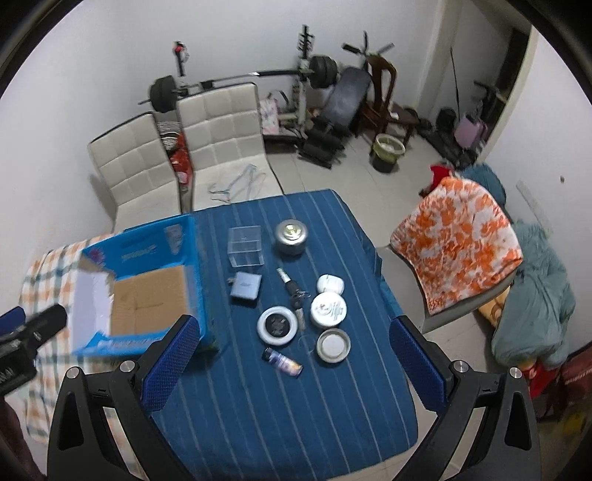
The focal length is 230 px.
Query: What's the depth to the table near <281, 407>, in centimeters? Reply in plain English.
Result: It's 35.8 cm away.
Query: does the camera sit more than 60 cm from pixel <372, 434>
True or false?
Result: False
Query: From the camera, how far is the open box near <148, 292>, in centimeters? Reply in plain English.
Result: 45.9 cm, roughly.
